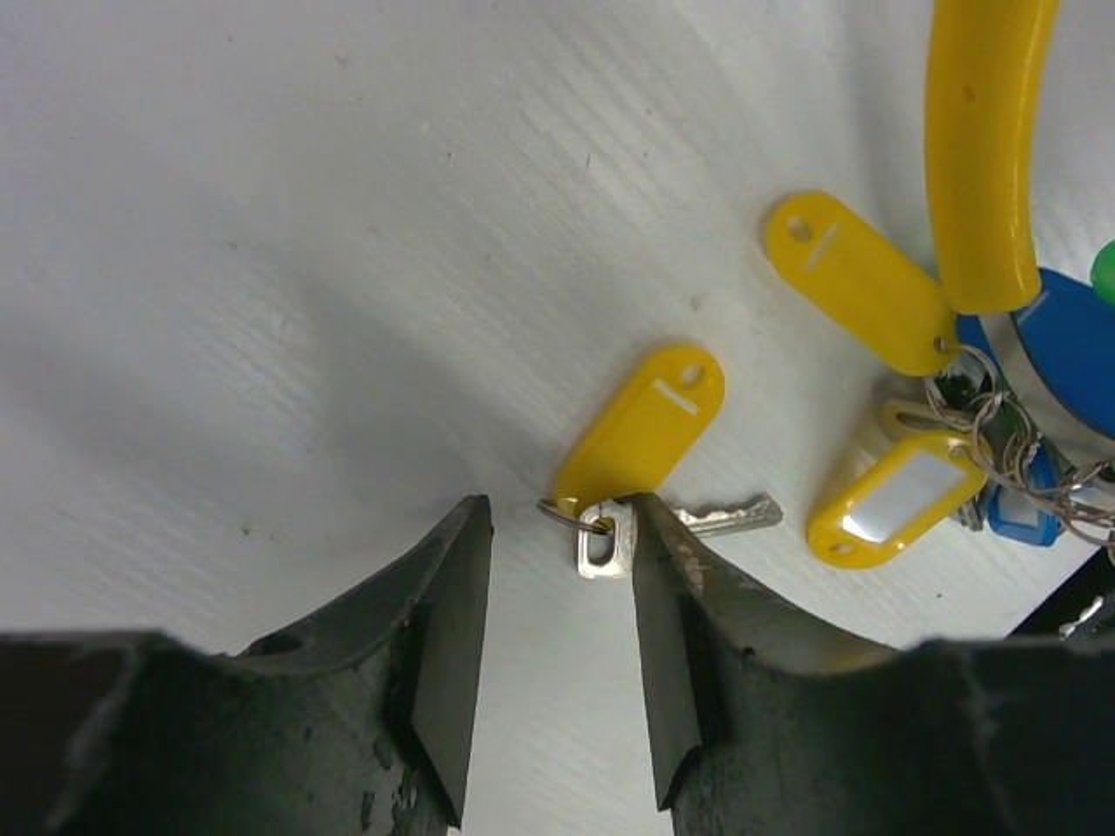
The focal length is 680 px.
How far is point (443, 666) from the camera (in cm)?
8.6
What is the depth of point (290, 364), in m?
0.129
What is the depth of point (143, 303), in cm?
12.0
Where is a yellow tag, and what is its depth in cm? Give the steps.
Position in the image: (842, 265)
Opposite edges: (775, 210), (953, 356)
Size in pixels = sqrt((953 - 775)^2 + (356 - 210)^2) = 230 px
Real size ≈ 4.7 cm
Depth = focal length * real size / size in pixels = 680 * 4.7 / 230 = 13.9 cm
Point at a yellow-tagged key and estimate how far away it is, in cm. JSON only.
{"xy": [927, 478], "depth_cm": 15.1}
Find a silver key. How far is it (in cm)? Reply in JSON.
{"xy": [760, 512], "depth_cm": 16.5}
